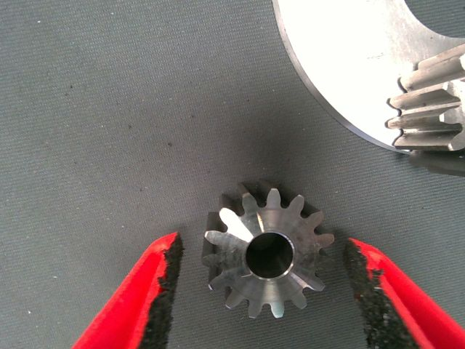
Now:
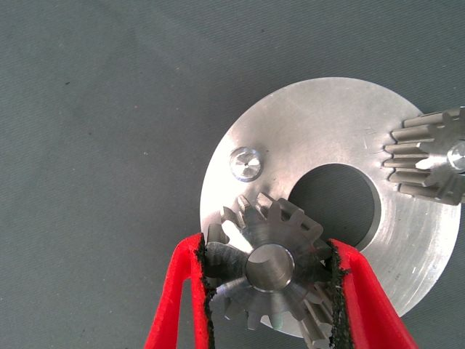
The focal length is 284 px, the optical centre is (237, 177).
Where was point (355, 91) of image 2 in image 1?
out of view
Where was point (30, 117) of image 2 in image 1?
out of view
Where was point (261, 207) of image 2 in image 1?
on the gripper
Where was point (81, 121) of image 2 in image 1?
out of view
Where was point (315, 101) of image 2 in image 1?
out of view
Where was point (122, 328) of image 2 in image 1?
[131, 72]
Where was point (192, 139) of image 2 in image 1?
out of view
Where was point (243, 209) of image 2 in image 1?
on the gripper
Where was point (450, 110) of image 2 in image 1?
out of view
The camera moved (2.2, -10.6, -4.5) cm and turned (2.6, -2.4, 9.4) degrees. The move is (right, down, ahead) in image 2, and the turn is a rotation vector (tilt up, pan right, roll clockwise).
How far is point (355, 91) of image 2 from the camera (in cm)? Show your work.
Match in image 1: out of view, so can't triangulate
Depth by eye: about 13.9 cm
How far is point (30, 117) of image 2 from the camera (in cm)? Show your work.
Match in image 1: out of view, so can't triangulate
Depth by eye: about 13.8 cm
